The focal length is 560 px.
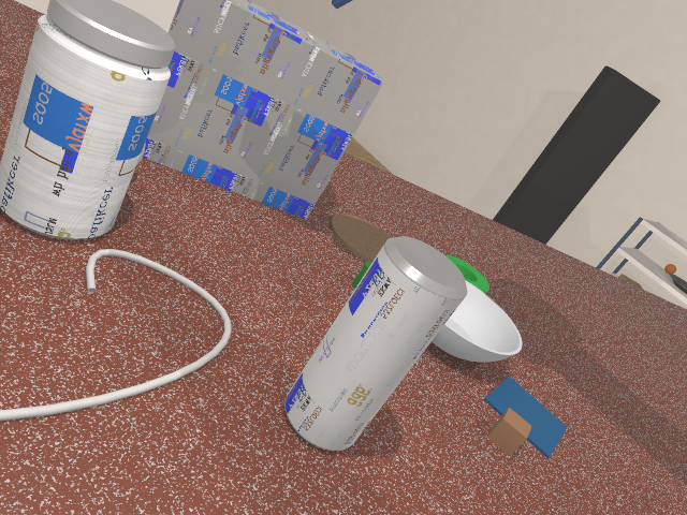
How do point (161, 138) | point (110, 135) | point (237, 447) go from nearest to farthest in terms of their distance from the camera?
point (237, 447) < point (110, 135) < point (161, 138)

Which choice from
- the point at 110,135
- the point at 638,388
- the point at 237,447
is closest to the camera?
the point at 237,447

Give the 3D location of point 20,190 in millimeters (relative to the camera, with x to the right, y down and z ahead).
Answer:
(-205, -43, 354)

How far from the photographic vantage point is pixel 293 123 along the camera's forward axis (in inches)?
21.37

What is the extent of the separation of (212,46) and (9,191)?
0.718 ft

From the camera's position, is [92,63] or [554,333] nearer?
[92,63]

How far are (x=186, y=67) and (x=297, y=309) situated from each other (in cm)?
23.9

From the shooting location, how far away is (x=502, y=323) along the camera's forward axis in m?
0.563

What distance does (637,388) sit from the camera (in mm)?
691

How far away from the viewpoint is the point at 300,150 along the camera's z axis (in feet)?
1.836

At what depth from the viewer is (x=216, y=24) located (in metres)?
0.481

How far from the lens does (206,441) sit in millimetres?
304

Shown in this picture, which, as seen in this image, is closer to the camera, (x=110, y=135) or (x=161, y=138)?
(x=110, y=135)

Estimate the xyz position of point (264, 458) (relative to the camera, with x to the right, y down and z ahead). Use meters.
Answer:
(-0.045, 0.114, 0.315)

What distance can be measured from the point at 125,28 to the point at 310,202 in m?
0.292

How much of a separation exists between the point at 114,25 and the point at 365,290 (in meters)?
0.211

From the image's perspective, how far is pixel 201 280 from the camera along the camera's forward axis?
421 mm

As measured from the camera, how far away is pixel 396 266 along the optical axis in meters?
0.289

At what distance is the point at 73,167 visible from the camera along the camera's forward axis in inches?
13.65

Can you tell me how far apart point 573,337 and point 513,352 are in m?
0.270

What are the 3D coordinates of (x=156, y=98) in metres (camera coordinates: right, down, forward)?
(-0.119, -0.102, 0.355)

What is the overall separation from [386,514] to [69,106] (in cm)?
30.3
